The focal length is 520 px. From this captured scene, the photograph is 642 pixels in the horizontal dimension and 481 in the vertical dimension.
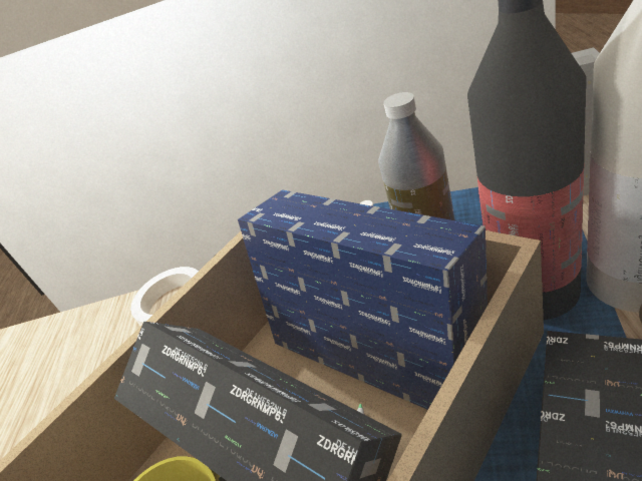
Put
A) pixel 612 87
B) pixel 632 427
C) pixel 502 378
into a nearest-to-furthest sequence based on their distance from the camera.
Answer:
pixel 632 427 → pixel 612 87 → pixel 502 378

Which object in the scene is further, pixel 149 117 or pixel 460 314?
pixel 149 117

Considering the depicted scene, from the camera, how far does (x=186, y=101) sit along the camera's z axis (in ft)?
2.95

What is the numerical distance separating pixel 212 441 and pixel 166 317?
0.555 ft

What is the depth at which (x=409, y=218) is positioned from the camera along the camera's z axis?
43.6cm

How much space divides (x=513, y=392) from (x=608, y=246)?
0.517 feet

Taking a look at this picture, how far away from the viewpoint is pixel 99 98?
88.5cm

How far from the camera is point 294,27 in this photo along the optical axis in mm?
840

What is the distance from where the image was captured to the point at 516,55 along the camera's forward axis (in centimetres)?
37.4

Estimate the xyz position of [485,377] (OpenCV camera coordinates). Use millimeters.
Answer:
(123, 103, 387)

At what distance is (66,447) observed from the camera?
448 millimetres

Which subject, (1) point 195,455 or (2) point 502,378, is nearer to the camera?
(1) point 195,455

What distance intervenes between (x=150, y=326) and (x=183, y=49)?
1.888 ft

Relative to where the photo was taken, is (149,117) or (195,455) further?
(149,117)

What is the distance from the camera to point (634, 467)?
0.33 meters

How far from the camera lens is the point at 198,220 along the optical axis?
1.05 metres

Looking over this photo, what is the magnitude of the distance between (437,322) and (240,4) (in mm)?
640

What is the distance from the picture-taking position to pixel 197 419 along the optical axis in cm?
38.0

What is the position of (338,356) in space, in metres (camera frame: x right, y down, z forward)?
(0.017, 0.114, 0.508)

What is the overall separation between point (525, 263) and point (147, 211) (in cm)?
79.9

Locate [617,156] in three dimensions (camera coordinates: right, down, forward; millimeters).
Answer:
(234, -66, 407)

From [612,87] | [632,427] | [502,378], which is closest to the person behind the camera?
[632,427]

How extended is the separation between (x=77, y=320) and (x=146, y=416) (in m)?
0.40
